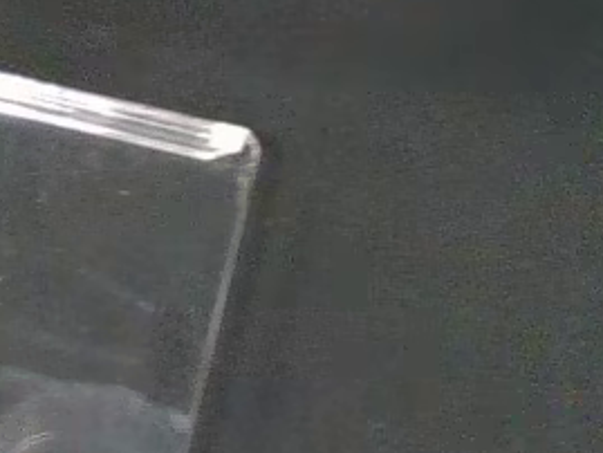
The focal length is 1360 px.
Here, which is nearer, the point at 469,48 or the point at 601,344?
the point at 601,344

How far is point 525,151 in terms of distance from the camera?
1.088 ft

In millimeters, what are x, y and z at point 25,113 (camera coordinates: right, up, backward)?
(-65, 27, -317)

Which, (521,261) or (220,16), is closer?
(521,261)

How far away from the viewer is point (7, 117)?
31.6cm

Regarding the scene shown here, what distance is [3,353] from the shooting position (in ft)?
0.952

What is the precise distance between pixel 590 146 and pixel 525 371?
0.203 feet

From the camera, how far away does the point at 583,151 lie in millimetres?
334

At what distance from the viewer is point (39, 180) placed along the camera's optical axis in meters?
0.310

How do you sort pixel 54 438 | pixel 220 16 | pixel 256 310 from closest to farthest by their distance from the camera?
pixel 54 438, pixel 256 310, pixel 220 16

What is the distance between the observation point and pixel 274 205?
317mm

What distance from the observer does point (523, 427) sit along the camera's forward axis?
0.300 metres

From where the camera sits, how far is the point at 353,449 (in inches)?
11.52

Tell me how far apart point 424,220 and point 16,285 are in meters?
0.095

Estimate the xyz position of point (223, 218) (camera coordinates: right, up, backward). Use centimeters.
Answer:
(-1.8, 0.2, -31.1)

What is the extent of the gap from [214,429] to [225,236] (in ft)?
0.147

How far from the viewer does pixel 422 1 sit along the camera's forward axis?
349 mm

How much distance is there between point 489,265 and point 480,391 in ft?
0.101

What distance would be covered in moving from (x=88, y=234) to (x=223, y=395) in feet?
0.157

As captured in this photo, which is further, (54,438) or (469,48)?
(469,48)

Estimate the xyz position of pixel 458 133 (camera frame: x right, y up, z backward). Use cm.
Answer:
(3.8, 2.3, -33.2)

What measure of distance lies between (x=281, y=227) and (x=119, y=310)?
0.141ft

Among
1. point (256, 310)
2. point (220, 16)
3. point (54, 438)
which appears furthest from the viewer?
point (220, 16)
